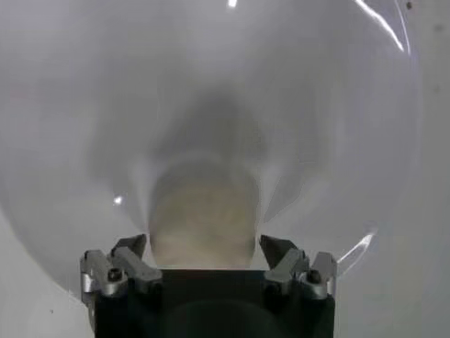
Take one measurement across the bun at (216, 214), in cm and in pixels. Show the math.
Actual size ≈ 8.8 cm
Edge pixels: (150, 214), (259, 214)
Apparent size = 259 - 150 = 109 px
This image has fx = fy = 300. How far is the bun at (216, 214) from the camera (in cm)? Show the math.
Distance = focal length × actual size / apparent size = 300 × 8.8 / 109 = 24.2 cm
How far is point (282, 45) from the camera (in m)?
0.226
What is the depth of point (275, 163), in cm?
23.9
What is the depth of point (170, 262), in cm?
25.8
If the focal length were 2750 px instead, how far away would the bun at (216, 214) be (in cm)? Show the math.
Distance = focal length × actual size / apparent size = 2750 × 8.8 / 109 = 222.0 cm
